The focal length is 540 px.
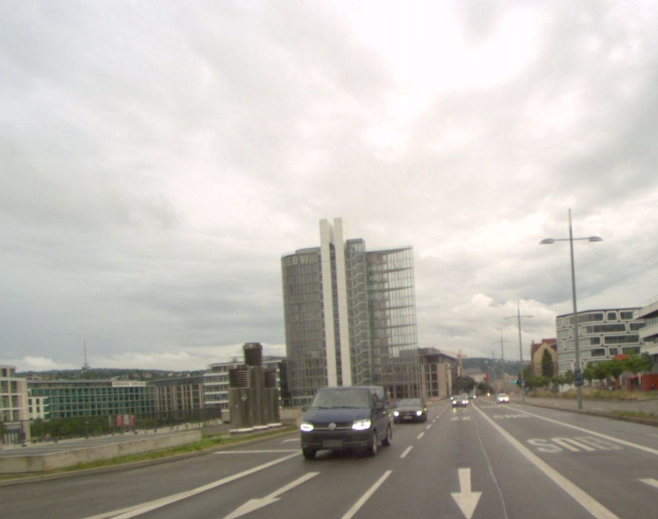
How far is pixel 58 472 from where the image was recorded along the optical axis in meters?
14.2

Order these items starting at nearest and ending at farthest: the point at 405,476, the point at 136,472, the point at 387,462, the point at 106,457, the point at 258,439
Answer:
1. the point at 405,476
2. the point at 387,462
3. the point at 136,472
4. the point at 106,457
5. the point at 258,439

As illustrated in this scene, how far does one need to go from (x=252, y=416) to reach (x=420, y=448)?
10244 millimetres

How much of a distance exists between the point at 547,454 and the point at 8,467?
13778 millimetres

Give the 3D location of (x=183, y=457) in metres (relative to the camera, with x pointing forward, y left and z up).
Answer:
(16.39, 4.15, -5.76)

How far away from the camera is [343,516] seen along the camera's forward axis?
7.24m

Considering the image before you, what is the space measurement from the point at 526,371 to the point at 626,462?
6528cm

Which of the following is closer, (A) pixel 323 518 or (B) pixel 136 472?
(A) pixel 323 518

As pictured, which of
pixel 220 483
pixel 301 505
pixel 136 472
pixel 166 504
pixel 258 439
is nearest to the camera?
pixel 301 505

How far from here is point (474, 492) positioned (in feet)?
31.7

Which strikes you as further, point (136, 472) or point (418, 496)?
point (136, 472)

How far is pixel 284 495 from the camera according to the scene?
948 cm

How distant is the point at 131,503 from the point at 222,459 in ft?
21.4

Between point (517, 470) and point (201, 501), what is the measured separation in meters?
7.22

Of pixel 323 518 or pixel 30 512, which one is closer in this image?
pixel 323 518

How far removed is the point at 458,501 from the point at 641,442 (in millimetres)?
11047

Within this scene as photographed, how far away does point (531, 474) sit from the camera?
11213 mm

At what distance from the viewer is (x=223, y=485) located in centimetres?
1111

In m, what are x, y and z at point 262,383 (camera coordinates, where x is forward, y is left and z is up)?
(26.22, 2.95, -5.75)

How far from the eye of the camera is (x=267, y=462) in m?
14.8

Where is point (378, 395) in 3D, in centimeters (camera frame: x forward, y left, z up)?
(1614, -150, -400)

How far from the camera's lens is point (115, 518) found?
28.3ft

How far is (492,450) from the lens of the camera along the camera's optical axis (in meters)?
16.9
